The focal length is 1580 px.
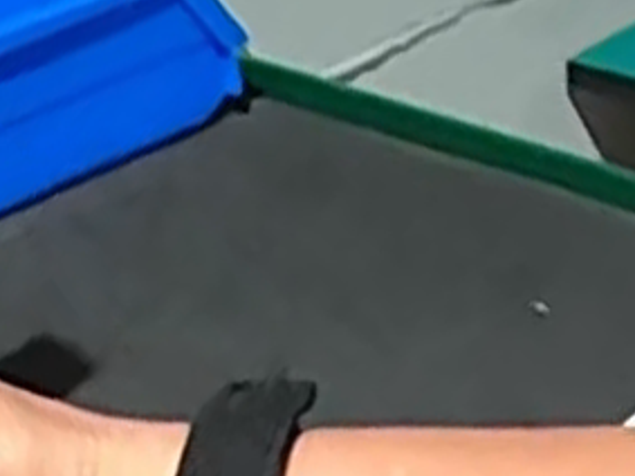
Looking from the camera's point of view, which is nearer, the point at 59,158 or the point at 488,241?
the point at 488,241

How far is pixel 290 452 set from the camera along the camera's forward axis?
1.078 ft

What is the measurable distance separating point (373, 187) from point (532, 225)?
0.074 m

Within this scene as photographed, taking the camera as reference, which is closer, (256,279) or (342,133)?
(256,279)

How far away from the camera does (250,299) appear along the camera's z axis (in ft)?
1.666

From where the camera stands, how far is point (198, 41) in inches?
24.34

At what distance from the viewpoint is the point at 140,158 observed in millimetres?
623

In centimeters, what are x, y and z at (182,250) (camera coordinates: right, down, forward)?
(-4.6, 0.4, 54.9)

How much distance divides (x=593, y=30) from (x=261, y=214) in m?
0.516

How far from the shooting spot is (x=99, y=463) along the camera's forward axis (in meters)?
0.326

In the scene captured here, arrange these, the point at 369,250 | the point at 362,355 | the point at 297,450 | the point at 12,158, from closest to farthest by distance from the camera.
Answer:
the point at 297,450, the point at 362,355, the point at 369,250, the point at 12,158

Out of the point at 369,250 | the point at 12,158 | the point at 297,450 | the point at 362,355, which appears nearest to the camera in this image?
the point at 297,450

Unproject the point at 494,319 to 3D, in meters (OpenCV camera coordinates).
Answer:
(0.055, 0.025, 0.485)

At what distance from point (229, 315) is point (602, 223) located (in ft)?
0.407

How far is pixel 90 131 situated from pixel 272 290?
14.0 centimetres

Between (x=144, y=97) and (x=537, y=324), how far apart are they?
0.208 m

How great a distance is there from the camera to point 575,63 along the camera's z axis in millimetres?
998

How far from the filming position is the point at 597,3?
1038 mm

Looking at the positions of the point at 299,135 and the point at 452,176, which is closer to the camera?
the point at 452,176

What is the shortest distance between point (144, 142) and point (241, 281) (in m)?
0.128

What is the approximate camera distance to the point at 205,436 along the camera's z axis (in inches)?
12.90

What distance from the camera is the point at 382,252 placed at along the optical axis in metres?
0.519

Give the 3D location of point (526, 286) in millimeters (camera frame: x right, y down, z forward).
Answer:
(65, 15, 492)
